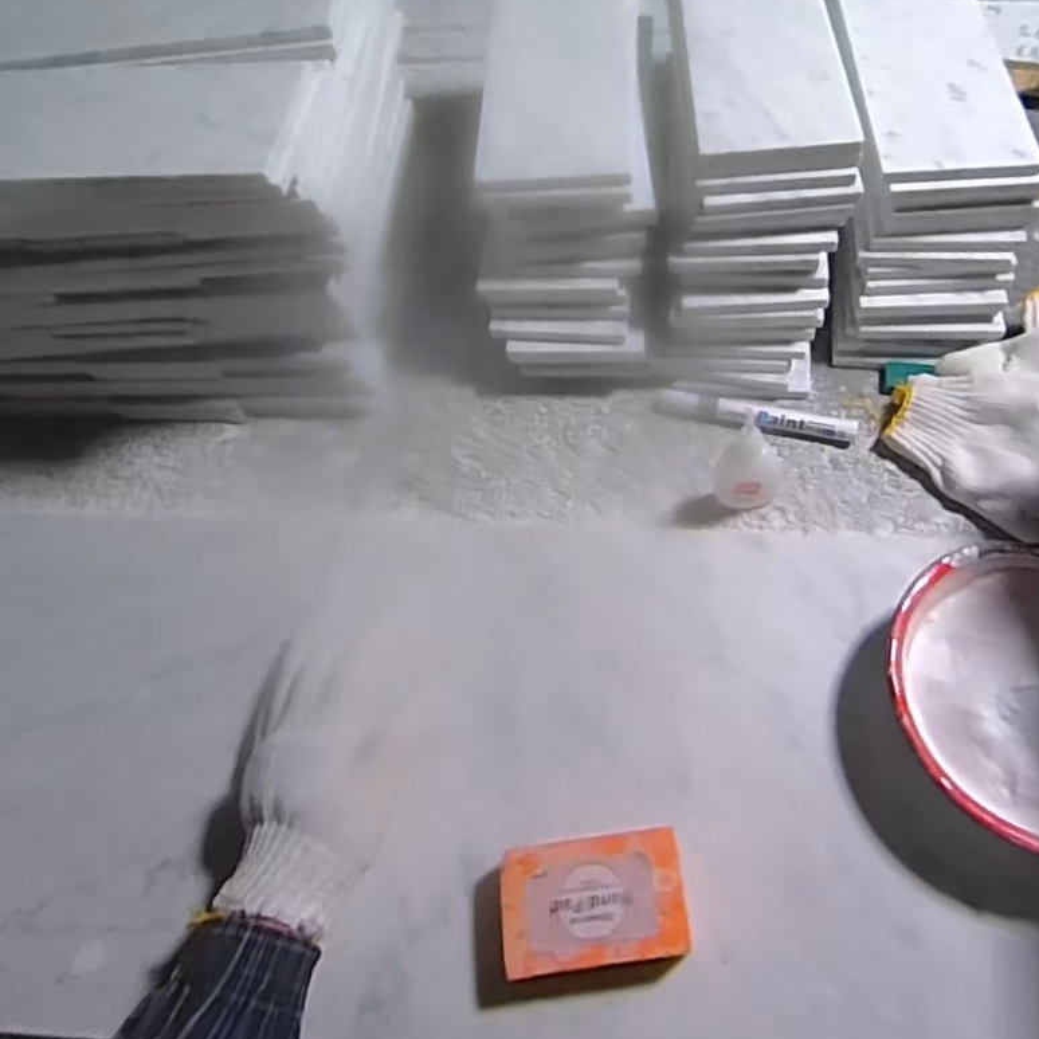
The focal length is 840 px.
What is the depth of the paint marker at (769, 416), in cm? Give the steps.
Opposite edges: (656, 400), (856, 435)
Real size parallel to the image plane ≈ 15.1 cm
Size in pixels = √((856 − 656)² + (435 − 400)²) = 203 px
Distance = focal length × real size / size in pixels = 840 × 15.1 / 203 = 62.5 cm
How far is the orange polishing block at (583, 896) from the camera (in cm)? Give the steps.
Opposite edges: (499, 918), (684, 890)
Real size parallel to the image plane ≈ 9.8 cm
Size in pixels = √((684 − 499)² + (918 − 890)²) = 187 px
Distance = focal length × real size / size in pixels = 840 × 9.8 / 187 = 44.0 cm
